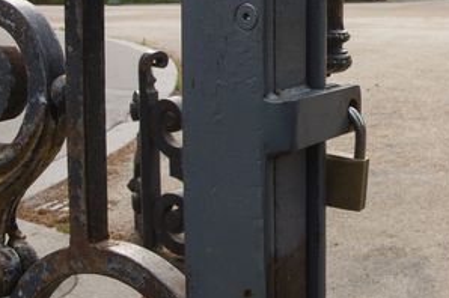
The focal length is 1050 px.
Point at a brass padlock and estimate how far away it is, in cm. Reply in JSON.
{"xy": [348, 172], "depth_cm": 85.9}
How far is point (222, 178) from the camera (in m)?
0.825
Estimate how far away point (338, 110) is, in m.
0.841
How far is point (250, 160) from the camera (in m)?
0.815
